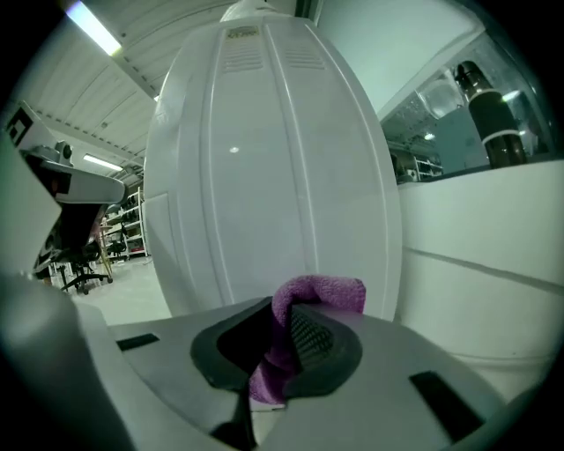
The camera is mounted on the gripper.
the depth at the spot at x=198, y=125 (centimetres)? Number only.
9.8
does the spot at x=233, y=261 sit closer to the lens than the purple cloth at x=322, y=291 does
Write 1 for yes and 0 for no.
0
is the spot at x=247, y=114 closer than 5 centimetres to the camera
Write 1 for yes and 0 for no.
0
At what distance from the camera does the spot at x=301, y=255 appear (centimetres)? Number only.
11.6
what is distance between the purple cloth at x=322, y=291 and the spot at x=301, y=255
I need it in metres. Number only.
0.036
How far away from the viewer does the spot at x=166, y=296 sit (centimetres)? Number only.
11.0
